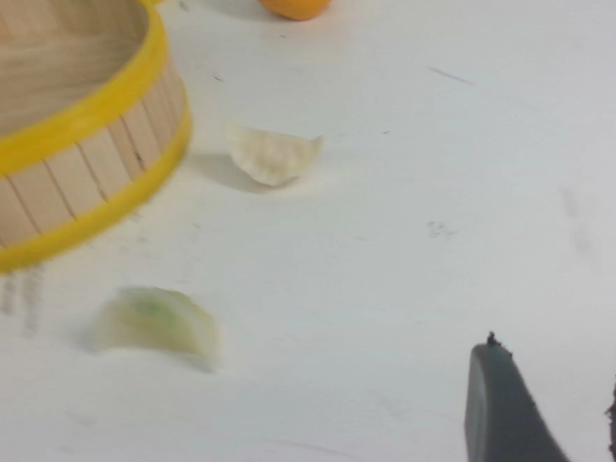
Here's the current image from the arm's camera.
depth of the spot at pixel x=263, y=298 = 29.9 cm
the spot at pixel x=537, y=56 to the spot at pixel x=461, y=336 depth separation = 16.0 cm
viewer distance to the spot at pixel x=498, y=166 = 34.6 cm
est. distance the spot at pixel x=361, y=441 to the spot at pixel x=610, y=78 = 28.9 cm
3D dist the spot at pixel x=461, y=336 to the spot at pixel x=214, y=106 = 24.3 cm
